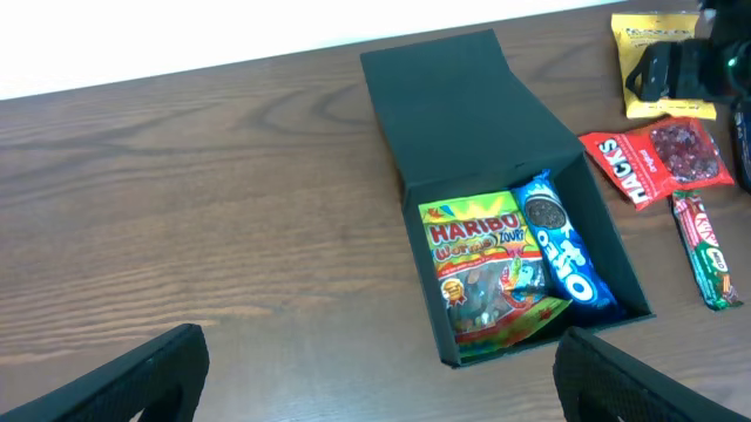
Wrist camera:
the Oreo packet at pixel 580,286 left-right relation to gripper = right
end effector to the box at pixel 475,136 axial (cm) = 35.9
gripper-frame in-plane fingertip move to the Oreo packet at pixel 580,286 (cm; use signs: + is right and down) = [21.4, 17.8]
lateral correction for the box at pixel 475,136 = right
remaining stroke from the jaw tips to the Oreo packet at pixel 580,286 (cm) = 25.6
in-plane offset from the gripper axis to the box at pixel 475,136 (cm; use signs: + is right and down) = [11.1, 4.4]
